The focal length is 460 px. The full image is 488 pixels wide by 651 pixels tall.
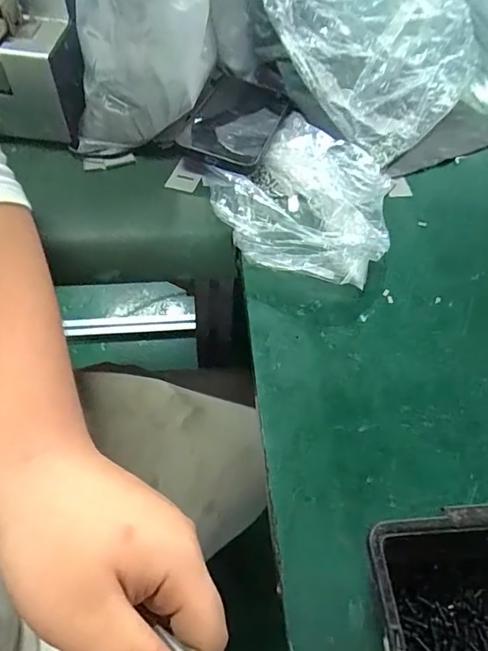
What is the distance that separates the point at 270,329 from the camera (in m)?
0.330

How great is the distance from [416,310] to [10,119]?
37.0 cm

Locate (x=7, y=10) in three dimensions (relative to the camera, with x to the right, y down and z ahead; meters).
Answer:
(-0.180, -0.240, 0.351)

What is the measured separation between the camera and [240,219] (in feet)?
1.183

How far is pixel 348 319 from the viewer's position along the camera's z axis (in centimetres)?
33.6

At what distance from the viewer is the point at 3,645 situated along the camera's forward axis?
0.265 meters

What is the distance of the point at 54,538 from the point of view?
189 mm

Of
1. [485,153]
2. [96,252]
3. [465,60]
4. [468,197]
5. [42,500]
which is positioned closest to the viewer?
[42,500]

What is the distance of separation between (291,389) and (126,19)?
0.296m

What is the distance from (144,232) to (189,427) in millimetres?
183

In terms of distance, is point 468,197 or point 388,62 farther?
point 388,62

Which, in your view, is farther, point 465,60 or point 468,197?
point 465,60

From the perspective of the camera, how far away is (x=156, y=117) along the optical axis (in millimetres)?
392

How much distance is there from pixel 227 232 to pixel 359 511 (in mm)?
222

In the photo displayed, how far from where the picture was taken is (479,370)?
31.8cm

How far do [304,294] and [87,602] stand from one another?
24.0 centimetres

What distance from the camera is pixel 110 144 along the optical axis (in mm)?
398

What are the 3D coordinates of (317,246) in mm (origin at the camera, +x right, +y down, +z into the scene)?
(55, -59, 341)

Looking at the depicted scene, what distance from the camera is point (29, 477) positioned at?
20.6cm

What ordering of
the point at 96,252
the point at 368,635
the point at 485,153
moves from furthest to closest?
the point at 485,153 → the point at 96,252 → the point at 368,635

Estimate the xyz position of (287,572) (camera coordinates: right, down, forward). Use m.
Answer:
(0.023, 0.133, 0.247)

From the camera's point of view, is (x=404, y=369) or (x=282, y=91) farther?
(x=282, y=91)

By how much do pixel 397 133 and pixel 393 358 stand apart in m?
0.252
